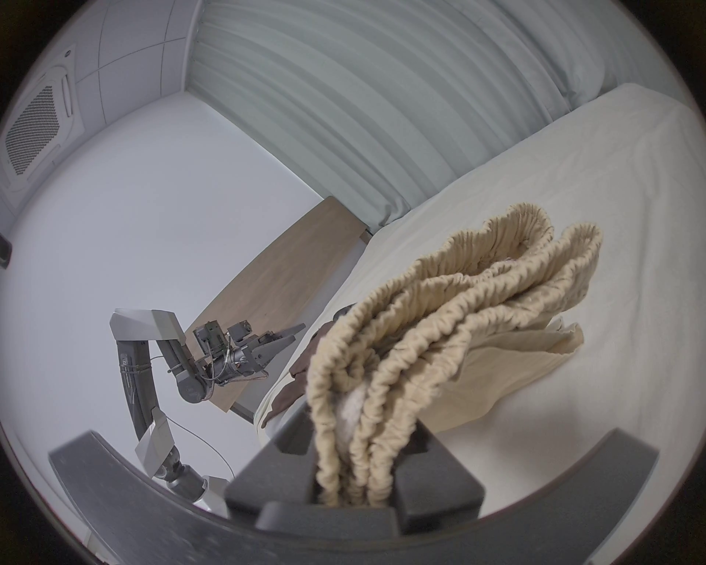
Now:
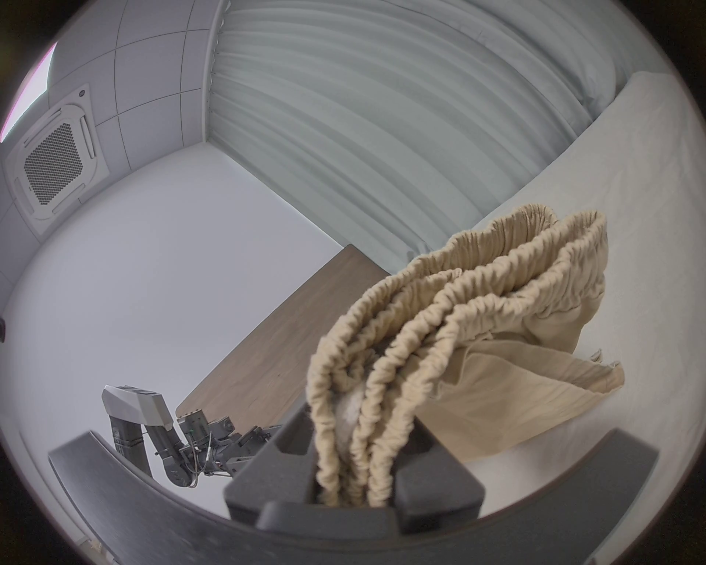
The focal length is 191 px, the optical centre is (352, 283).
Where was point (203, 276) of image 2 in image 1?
[187, 224]
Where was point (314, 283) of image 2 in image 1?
[296, 230]
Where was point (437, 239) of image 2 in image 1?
[414, 195]
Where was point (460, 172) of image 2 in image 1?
[441, 136]
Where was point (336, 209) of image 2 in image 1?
[320, 161]
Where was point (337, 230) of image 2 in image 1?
[319, 181]
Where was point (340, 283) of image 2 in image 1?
[321, 231]
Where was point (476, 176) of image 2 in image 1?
[455, 141]
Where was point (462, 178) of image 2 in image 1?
[442, 142]
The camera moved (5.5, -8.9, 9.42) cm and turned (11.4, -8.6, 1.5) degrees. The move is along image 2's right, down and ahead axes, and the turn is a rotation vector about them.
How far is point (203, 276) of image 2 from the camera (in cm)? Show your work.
Match in image 1: (187, 224)
Lens distortion: too large to triangulate
Depth: about 97.4 cm
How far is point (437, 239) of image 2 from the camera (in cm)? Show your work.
Match in image 1: (414, 195)
Lens distortion: small
With the camera's turn undone = (414, 195) rotated by (-11.4, 8.6, -1.5) degrees = (440, 232)
Shift in y = 232 - 239 = -7 px, too small to triangulate
Depth: about 107.0 cm
